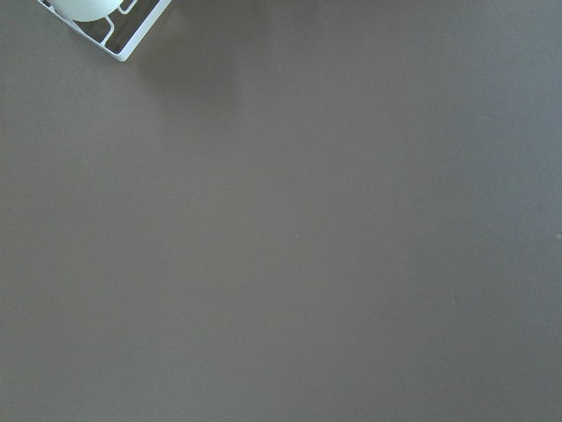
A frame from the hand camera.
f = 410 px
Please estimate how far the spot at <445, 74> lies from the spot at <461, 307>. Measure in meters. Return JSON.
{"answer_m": 0.237}

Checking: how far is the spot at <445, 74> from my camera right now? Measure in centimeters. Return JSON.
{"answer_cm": 42.4}

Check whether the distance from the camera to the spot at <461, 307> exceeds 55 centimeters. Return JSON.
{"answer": false}

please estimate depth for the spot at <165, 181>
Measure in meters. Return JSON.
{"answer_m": 0.430}

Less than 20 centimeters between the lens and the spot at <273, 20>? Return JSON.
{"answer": false}

